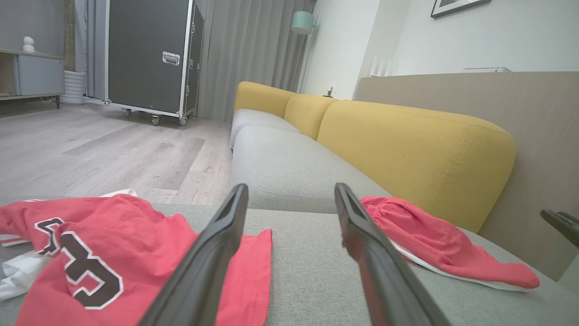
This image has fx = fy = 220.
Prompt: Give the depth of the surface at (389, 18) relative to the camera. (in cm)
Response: 172.5 cm

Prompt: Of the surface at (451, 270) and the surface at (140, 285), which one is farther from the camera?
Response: the surface at (451, 270)

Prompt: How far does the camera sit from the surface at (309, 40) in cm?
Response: 326.5 cm

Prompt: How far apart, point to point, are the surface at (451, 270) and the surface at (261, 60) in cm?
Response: 352.3 cm

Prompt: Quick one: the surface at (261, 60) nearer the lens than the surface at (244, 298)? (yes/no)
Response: no

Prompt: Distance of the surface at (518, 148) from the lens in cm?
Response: 76.3 cm

